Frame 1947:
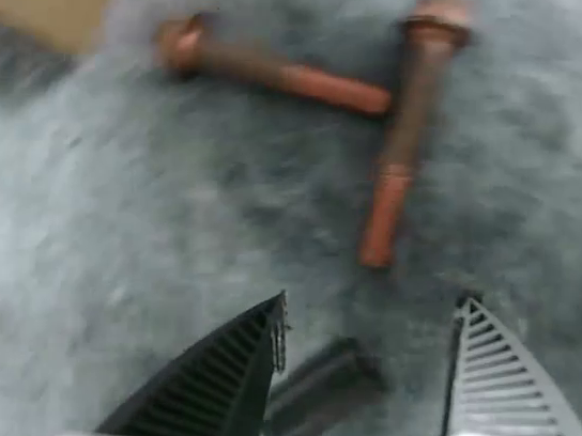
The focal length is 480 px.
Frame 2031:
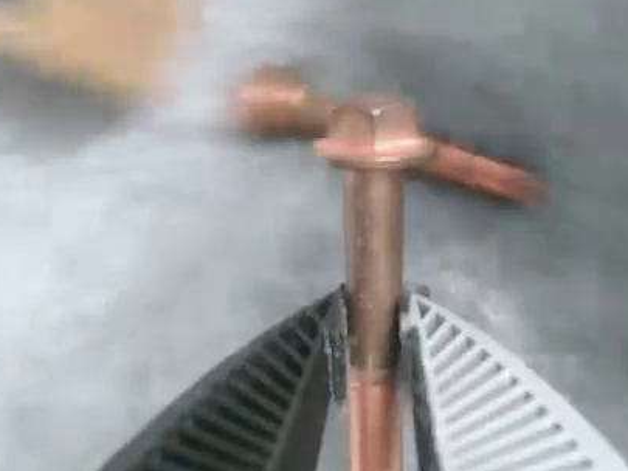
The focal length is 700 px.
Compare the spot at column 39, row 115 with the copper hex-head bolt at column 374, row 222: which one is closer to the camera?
the copper hex-head bolt at column 374, row 222
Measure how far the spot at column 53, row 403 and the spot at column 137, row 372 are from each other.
approx. 28 millimeters
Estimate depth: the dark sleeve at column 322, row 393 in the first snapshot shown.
approx. 134 millimeters
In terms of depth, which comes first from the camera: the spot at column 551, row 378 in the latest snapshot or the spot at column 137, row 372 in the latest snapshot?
the spot at column 551, row 378 in the latest snapshot
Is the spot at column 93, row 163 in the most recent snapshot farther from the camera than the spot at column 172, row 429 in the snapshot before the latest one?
yes
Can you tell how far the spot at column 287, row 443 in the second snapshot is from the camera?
approx. 98 millimeters
